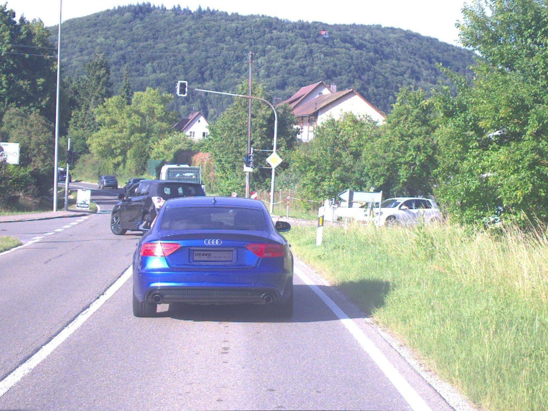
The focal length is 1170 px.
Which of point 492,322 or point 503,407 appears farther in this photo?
point 492,322

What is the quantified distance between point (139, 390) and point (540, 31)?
16.5 metres

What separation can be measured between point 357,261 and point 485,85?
4927mm

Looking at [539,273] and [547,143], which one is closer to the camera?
[539,273]

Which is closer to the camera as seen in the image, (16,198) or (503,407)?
(503,407)

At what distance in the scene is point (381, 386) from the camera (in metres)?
9.00

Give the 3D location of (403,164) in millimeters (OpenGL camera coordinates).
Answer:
(5956, 1880, -54010)

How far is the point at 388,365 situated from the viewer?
10077mm

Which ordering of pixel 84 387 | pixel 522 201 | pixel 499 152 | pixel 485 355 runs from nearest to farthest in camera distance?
pixel 84 387, pixel 485 355, pixel 522 201, pixel 499 152

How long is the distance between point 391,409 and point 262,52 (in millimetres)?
70873

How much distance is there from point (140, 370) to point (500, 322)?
11.9 feet

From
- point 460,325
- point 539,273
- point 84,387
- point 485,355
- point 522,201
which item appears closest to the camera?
point 84,387

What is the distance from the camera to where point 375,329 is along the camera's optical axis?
12.7 metres

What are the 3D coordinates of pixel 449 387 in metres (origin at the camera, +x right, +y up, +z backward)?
(1.37, -1.41, -9.15)

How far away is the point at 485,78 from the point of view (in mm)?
22832

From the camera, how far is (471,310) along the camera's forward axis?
1275 cm

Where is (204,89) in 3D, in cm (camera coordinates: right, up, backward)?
(-337, 564, -5738)

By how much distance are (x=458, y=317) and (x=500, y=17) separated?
13380 millimetres

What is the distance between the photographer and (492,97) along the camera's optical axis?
22.9 m

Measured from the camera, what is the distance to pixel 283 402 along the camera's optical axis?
833 cm

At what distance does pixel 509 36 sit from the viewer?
77.5ft

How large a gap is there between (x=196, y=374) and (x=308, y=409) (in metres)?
1.69

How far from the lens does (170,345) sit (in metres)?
11.2
